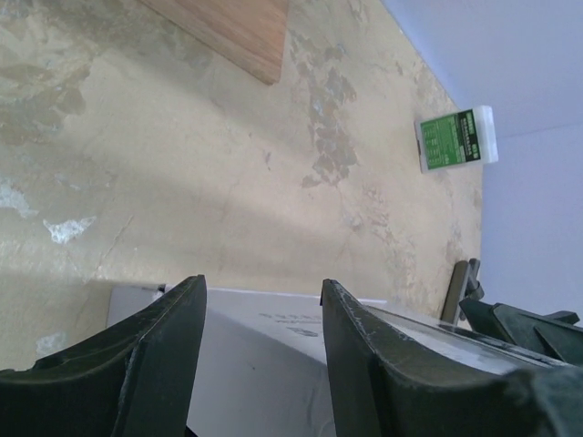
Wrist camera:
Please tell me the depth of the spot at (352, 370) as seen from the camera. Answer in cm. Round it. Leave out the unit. 8
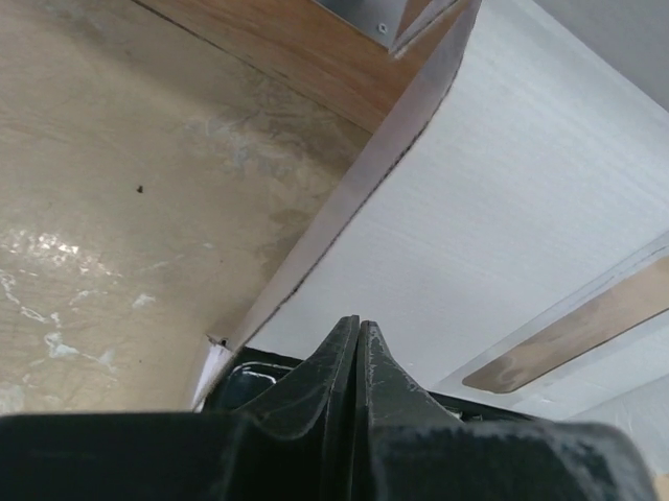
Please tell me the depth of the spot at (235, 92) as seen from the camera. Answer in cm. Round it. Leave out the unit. 32
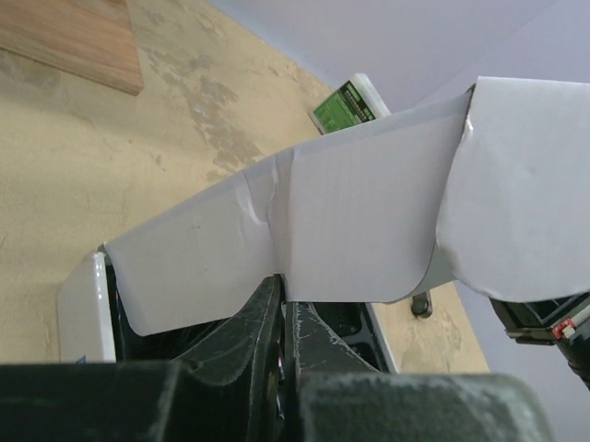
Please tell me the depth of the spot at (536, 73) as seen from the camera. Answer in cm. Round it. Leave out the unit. 77
